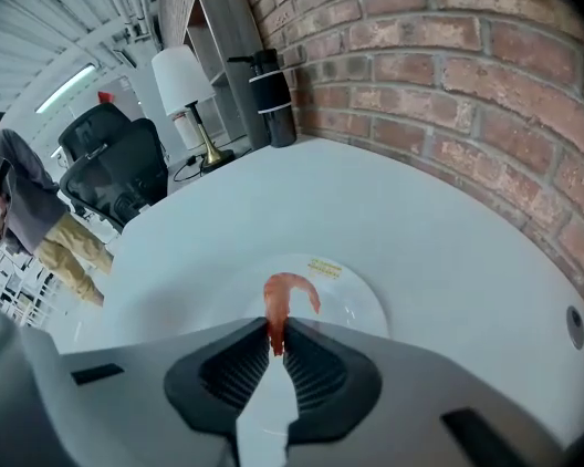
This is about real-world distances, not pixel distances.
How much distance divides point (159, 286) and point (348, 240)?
25.8 centimetres

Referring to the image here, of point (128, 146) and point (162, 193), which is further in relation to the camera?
point (162, 193)

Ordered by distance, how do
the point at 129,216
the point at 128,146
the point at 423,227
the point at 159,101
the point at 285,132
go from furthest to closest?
the point at 159,101, the point at 129,216, the point at 128,146, the point at 285,132, the point at 423,227

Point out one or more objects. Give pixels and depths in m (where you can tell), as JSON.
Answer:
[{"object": "shrimp", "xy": [278, 292]}, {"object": "brick wall", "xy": [470, 66]}, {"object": "white table", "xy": [415, 217], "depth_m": 0.193}, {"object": "white plate", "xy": [358, 308], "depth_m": 0.135}]

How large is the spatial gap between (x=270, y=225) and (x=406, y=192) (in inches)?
8.23

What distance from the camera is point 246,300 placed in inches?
6.20

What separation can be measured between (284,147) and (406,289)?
421mm

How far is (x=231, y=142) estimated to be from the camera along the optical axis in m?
0.647

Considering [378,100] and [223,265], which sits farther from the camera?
[378,100]

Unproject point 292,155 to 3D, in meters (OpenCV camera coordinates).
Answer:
(0.004, -0.185, 0.378)

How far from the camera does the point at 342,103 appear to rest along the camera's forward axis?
12.15 inches

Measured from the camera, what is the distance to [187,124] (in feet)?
2.358

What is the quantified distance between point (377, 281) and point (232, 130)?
2.493ft

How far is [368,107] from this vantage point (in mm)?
269

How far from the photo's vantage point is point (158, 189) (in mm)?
666

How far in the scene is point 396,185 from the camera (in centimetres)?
24.1

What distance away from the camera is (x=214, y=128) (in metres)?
1.023

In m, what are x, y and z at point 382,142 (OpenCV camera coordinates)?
(0.180, -0.179, 0.292)
